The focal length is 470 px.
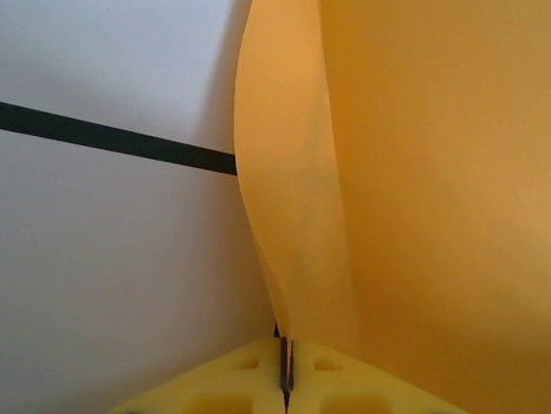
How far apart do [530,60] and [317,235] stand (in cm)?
5.1

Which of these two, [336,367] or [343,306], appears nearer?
[336,367]

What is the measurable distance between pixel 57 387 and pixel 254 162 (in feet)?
0.17

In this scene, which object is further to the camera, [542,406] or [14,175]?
[542,406]

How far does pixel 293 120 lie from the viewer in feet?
0.31

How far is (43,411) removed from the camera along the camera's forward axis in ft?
0.25

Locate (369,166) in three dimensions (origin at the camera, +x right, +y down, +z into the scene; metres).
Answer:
(0.020, -0.009, 0.097)

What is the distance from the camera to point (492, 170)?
0.292 feet

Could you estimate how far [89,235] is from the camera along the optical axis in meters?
0.08

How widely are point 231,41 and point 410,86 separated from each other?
3.6 centimetres

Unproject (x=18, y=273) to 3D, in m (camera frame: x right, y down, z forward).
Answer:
(-0.039, 0.010, 0.072)

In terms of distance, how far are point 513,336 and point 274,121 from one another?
65mm

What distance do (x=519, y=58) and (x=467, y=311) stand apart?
51 millimetres

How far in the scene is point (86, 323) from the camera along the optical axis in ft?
0.26

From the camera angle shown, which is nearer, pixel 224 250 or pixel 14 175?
pixel 14 175

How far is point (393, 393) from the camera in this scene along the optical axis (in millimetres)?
71

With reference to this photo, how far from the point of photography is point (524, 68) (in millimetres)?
83

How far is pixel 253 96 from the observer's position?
90 millimetres

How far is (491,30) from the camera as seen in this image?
3.27 inches

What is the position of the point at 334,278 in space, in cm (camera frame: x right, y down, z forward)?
(1.3, 1.5, 10.1)

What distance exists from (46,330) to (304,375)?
4.2 cm
